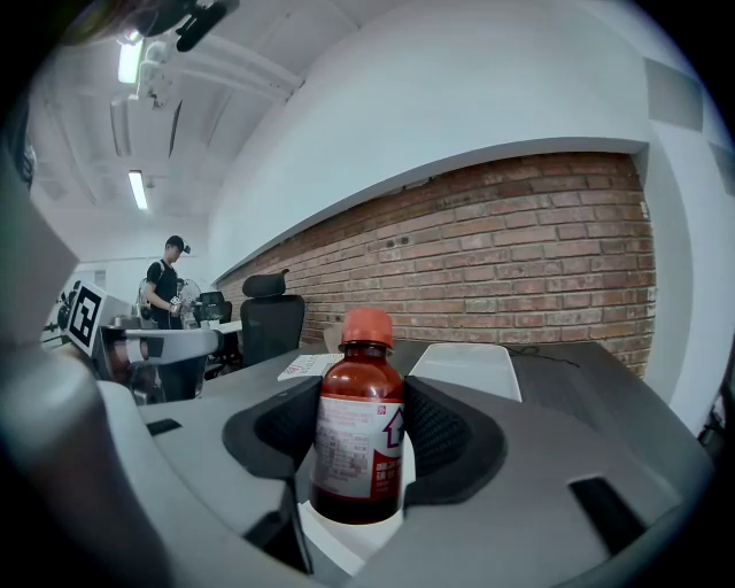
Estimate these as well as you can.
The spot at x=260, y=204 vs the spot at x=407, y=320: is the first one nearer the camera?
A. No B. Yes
A
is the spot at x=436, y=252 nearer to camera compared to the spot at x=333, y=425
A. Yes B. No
B
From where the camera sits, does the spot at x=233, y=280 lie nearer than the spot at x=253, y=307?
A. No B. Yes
A
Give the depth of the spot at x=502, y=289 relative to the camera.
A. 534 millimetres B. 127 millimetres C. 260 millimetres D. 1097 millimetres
A
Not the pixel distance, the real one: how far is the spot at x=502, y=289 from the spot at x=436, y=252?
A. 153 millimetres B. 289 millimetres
B
